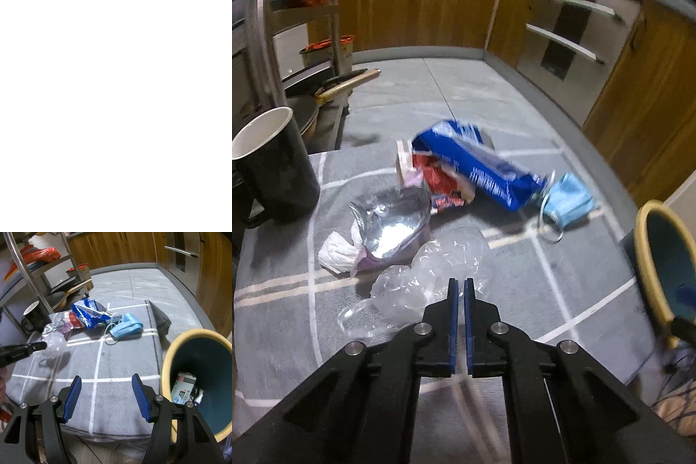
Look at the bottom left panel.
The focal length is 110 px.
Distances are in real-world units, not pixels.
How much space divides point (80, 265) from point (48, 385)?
121.8cm

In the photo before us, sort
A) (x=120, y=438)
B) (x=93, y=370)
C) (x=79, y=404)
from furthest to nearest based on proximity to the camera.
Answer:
(x=93, y=370), (x=79, y=404), (x=120, y=438)

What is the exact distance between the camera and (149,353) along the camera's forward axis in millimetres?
240

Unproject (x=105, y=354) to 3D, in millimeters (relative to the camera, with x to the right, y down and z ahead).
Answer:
(-26, 16, 263)

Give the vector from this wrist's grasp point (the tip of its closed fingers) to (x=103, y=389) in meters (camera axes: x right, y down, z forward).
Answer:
(-0.016, 0.045, 0.084)

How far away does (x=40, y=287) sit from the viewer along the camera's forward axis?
722 mm

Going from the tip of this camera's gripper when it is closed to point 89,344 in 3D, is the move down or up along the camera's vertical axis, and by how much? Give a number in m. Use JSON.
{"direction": "up", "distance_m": 0.047}

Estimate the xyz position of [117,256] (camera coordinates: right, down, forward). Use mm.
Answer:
(48, -1277, 1143)

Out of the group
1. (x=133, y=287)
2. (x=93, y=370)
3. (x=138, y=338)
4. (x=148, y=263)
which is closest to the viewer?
(x=93, y=370)

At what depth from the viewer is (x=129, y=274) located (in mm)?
1164

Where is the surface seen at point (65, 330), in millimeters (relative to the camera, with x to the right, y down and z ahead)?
(-154, -54, 309)

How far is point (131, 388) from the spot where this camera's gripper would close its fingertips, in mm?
93

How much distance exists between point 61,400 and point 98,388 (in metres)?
0.152

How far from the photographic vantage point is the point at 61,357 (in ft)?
0.934

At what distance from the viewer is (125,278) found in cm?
109.6

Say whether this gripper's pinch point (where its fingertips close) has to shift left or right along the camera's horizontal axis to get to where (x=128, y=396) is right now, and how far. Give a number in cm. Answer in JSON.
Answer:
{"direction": "right", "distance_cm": 3.4}

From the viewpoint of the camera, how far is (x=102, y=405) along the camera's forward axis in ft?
0.630

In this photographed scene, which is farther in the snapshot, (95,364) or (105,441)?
(95,364)

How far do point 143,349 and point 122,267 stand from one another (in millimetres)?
1570

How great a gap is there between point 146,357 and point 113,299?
2.403 ft

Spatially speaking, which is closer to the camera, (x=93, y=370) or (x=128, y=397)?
(x=128, y=397)

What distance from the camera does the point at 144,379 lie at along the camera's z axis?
20.8cm

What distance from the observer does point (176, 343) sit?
8.03 inches

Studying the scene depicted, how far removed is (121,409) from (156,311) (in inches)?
13.85

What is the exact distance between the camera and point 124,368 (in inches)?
9.15

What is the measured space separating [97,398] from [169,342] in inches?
18.15

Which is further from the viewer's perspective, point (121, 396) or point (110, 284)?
point (110, 284)
